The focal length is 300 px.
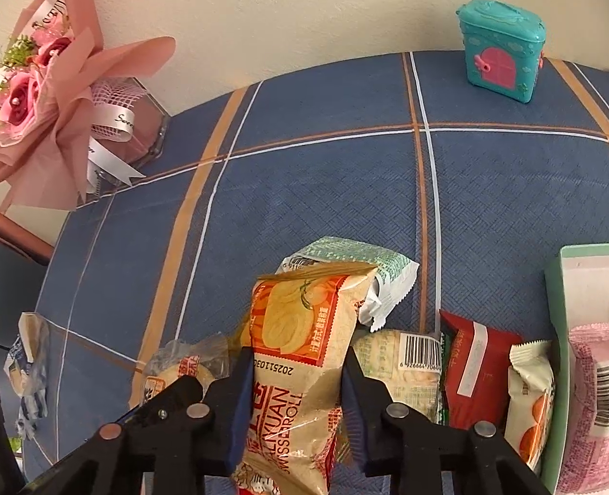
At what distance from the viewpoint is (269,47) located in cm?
32.0

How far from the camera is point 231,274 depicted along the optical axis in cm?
23.2

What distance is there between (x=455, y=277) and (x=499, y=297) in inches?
1.26

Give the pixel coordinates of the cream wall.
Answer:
[311, 0]

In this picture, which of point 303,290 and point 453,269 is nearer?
point 303,290

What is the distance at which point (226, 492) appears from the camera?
15.2 centimetres

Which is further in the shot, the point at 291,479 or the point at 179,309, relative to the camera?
the point at 179,309

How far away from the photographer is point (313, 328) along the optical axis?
0.355 feet

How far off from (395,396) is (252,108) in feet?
1.119

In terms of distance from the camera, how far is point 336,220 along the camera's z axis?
0.713 ft

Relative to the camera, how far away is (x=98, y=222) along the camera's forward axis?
0.380m

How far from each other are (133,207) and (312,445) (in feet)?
1.206

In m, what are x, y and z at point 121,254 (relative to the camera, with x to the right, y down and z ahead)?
(-0.222, 0.004, 0.312)

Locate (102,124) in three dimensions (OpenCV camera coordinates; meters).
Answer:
(-0.222, -0.145, 0.253)

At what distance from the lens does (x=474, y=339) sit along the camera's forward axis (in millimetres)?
128

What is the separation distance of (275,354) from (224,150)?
0.876ft

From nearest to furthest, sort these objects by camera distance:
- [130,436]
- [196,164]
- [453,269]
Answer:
[130,436] < [453,269] < [196,164]

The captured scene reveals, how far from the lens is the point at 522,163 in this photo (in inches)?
7.04
